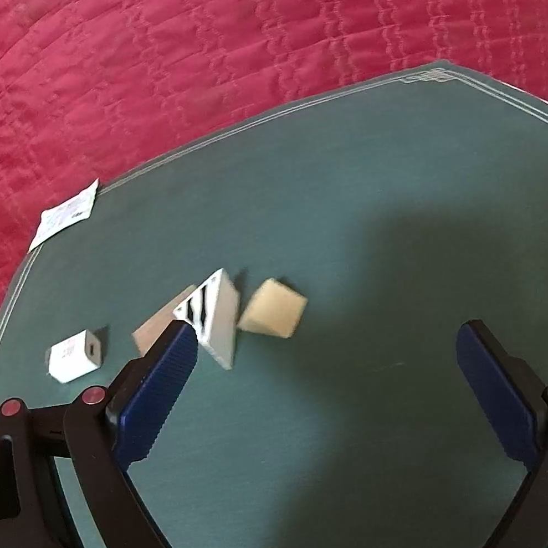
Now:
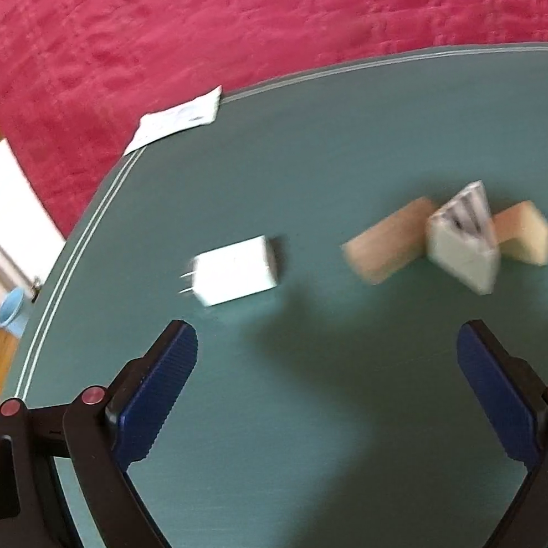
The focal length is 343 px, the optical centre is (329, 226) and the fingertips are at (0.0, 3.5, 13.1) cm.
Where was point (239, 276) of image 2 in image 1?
[75, 361]
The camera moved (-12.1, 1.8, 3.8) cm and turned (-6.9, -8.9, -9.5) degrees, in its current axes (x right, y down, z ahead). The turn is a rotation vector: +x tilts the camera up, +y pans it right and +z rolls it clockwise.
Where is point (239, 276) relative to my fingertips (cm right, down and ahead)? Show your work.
Match in image 1: (75, 361)
Lens distortion: too large to triangulate
Estimated depth ≈ 18.7 cm
Right of the camera ≈ -5.1 cm
Down from the camera ≈ 2.8 cm
Offset = (right, down, depth) - fingertips = (-5.1, 2.8, 18.7) - (0.0, 3.5, 13.1) = (-5.1, -0.7, 5.6) cm
Between the fingers? no
